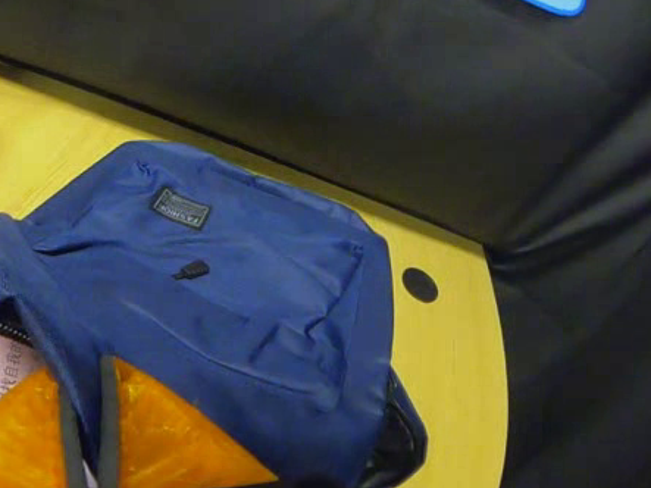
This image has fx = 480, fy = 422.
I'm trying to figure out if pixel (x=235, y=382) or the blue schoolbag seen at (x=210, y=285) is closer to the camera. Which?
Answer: pixel (x=235, y=382)
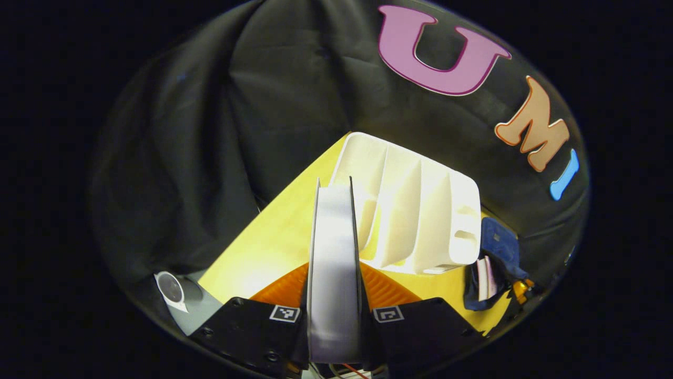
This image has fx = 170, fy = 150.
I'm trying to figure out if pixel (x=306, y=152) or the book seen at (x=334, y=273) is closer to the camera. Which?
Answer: the book seen at (x=334, y=273)
